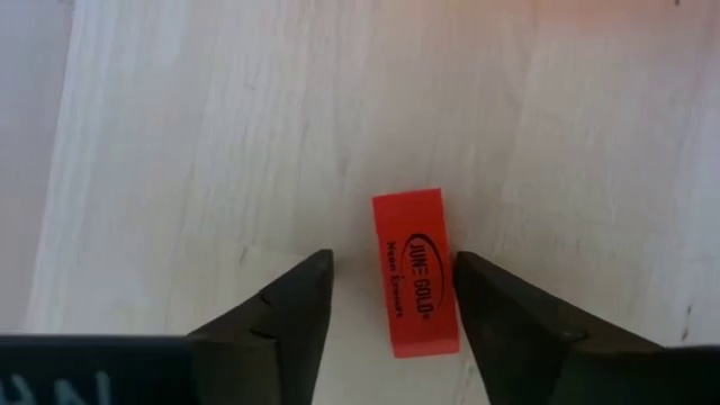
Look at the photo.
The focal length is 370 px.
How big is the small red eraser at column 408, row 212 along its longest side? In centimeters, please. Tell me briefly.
Probably 4.4cm.
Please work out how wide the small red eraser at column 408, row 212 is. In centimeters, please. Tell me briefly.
Maybe 1.8cm.
